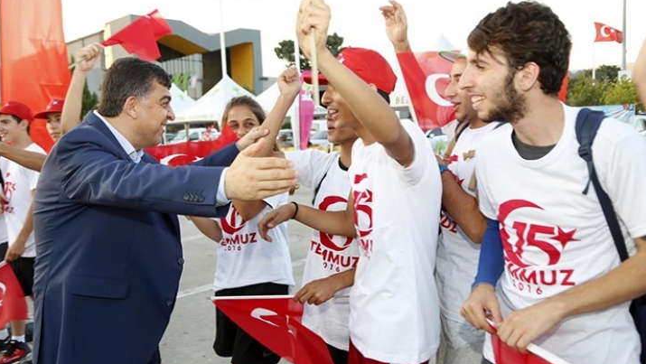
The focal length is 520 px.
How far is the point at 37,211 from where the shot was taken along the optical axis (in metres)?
2.03

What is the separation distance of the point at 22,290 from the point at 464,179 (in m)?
3.57

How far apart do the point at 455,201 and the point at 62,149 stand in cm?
152

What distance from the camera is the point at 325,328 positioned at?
2.54m

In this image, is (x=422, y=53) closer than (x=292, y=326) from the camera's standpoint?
No

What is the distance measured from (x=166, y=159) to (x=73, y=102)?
0.80 meters

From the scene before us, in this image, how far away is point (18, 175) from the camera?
14.4 ft

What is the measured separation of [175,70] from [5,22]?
5055 cm

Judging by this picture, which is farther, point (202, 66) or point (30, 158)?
point (202, 66)

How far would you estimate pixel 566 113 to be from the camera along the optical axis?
5.65 feet

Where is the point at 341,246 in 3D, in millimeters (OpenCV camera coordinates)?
(89, 316, 2566)

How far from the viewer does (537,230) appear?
168 centimetres

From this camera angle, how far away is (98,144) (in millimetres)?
1859

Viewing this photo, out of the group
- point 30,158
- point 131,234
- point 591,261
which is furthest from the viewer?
point 30,158

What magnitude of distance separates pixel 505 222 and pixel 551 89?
0.48 metres

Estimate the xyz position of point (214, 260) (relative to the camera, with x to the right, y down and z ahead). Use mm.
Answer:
(-1469, 1065, 7056)

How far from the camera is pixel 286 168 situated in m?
1.40

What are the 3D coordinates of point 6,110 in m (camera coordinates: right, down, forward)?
(-2.59, -0.58, 4.27)

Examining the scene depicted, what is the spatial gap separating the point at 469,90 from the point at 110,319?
158 centimetres

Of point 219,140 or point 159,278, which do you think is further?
point 219,140

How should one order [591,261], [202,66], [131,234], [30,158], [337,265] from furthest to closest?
[202,66] > [30,158] > [337,265] > [131,234] > [591,261]

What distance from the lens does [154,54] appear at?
176 inches

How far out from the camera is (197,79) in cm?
5143
